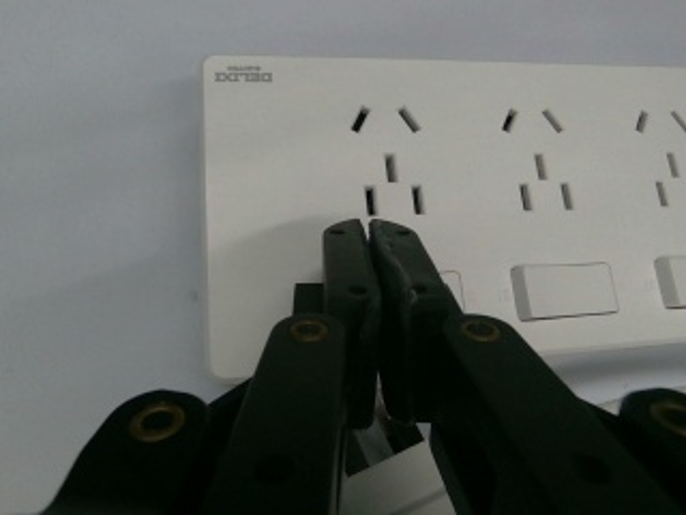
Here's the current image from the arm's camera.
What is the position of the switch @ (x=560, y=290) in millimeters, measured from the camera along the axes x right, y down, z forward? (59, 9, 121)
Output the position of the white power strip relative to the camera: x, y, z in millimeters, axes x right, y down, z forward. (72, -22, 132)
